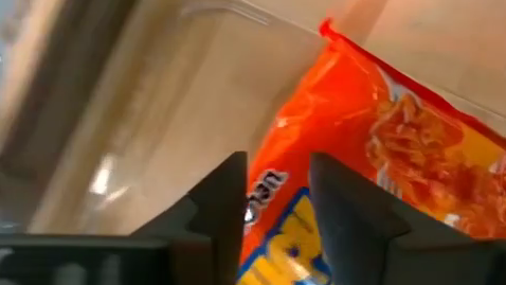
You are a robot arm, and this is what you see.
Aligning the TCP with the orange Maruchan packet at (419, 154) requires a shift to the right.
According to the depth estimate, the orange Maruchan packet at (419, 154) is 10.9 centimetres from the camera.
